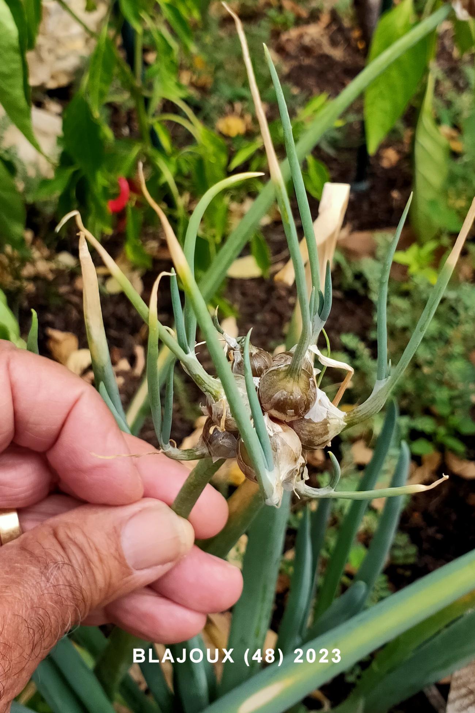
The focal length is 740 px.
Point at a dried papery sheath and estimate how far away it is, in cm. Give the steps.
Position in the image: (281, 460)
Opposite edges: (274, 421), (280, 503)
Size in pixels = √((280 - 274)² + (503 - 421)²) = 82 px
Real size ≈ 1.8 cm
Depth = focal length · real size / size in pixels = 740 · 1.8 / 82 = 16.2 cm
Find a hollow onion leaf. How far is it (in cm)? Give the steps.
Position in the image: (356, 515)
Opposite edges: (315, 618), (394, 404)
Size in pixels = √((394 - 315)² + (618 - 404)²) = 228 px
Real size ≈ 8.6 cm
Depth = focal length · real size / size in pixels = 740 · 8.6 / 228 = 27.9 cm
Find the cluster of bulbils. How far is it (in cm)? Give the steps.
Position in the image: (281, 413)
Opposite edges: (242, 339), (298, 489)
Size in pixels = √((298 - 242)² + (489 - 339)²) = 160 px
Real size ≈ 3.5 cm
Depth = focal length · real size / size in pixels = 740 · 3.5 / 160 = 16.2 cm
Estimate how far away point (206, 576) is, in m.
0.278
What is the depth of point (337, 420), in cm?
16.4
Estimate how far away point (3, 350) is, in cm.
25.8
